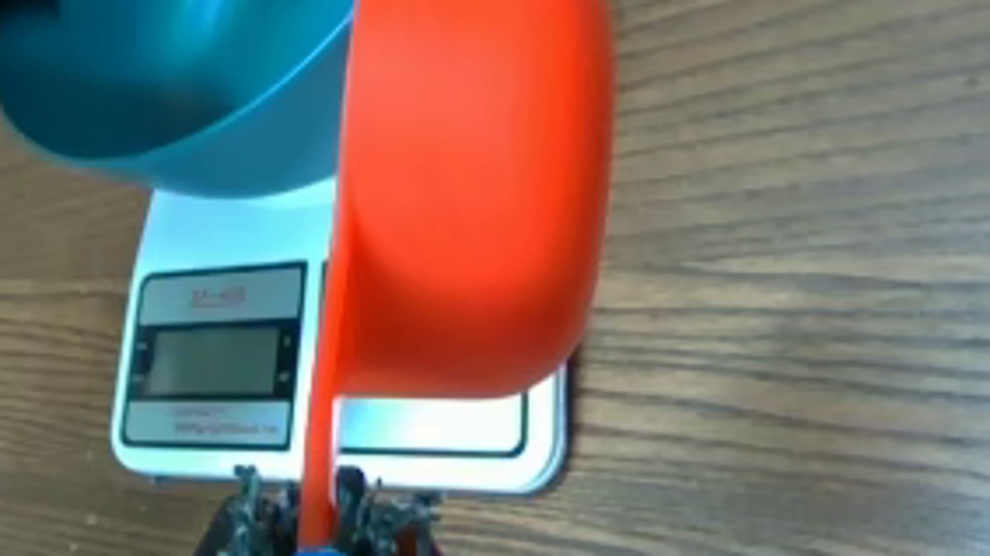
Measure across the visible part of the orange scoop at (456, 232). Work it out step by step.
Real span ≈ 2.8 cm
Opposite edges: (333, 219), (601, 249)
Span in pixels = sqrt((601 - 333)^2 + (249 - 219)^2) = 270 px
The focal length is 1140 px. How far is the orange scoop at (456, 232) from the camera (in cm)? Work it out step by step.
Depth = focal length * real span / span in pixels = 1140 * 2.8 / 270 = 11.8 cm
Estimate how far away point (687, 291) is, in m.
0.295
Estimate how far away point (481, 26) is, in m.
0.117
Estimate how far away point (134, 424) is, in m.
0.359
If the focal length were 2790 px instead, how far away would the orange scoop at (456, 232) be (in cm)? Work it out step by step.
Depth = focal length * real span / span in pixels = 2790 * 2.8 / 270 = 28.9 cm
